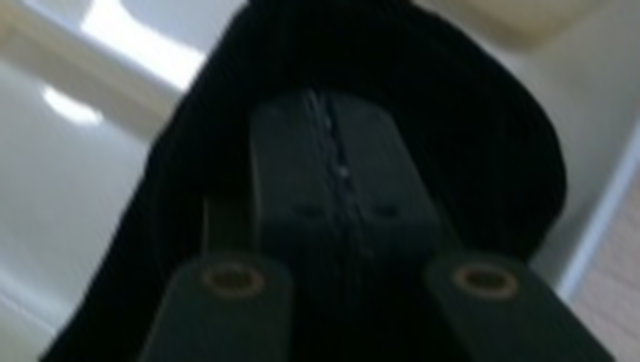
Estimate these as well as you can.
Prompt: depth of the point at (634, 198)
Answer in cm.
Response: Around 19.6 cm.

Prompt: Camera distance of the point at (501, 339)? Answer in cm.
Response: Around 6.7 cm.

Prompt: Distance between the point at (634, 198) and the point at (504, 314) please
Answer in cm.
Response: Around 14.0 cm.

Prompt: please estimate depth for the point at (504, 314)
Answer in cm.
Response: Around 7.0 cm.

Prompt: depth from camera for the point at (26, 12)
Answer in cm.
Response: Around 14.7 cm.

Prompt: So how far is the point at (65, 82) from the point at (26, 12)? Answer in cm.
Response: Around 3.6 cm.

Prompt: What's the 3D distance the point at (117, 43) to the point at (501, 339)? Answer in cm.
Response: Around 14.3 cm.

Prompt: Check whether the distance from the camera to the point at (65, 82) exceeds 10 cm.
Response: Yes.

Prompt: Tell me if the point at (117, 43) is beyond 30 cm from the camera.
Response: No.

